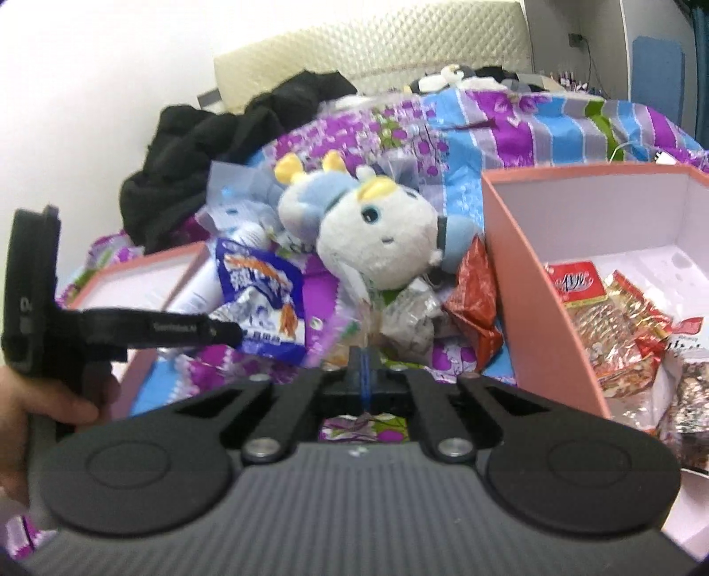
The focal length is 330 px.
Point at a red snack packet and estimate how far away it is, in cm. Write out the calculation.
Location: (471, 305)
Edge pixels: (443, 308), (496, 301)
Apparent size = √((496 − 443)² + (308 − 301)²) = 53 px
True size ≈ 4.8 cm
Distance = focal length × true size / apparent size = 330 × 4.8 / 53 = 29.9 cm
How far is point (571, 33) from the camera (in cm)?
128.7
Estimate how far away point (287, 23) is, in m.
1.471
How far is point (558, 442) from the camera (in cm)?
5.1
